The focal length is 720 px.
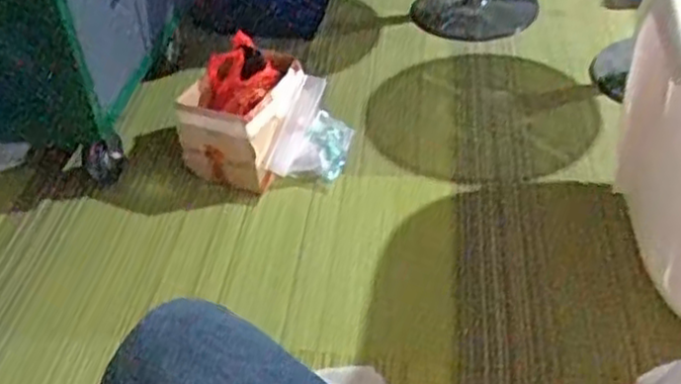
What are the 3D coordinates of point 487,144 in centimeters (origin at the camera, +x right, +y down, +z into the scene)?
(33.4, -10.8, 168.1)

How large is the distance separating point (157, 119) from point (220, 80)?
283 millimetres

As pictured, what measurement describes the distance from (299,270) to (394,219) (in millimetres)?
247

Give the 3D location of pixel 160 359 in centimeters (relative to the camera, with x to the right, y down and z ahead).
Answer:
(-12.2, 11.4, 47.7)

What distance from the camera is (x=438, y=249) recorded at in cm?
146.3

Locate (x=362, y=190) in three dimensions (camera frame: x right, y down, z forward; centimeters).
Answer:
(4.6, -0.2, 158.8)

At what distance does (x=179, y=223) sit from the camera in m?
1.547

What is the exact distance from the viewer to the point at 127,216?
60.20 inches

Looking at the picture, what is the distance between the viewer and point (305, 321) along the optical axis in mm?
1644

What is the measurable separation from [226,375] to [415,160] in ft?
4.816

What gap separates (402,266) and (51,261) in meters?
0.738

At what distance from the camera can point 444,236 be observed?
1457 millimetres

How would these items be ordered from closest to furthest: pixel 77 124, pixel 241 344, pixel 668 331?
pixel 241 344
pixel 668 331
pixel 77 124

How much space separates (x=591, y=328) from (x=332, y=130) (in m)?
0.690

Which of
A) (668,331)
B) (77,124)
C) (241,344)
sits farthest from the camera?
(77,124)

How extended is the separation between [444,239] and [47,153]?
3.028 feet

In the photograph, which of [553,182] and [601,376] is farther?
[553,182]

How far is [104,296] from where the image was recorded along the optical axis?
154.1cm

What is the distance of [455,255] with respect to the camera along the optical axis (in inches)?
58.09

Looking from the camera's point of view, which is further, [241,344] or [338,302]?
[338,302]

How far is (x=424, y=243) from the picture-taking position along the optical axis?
1.469 m

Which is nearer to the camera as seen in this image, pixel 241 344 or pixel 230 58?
pixel 241 344

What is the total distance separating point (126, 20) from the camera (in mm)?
1667
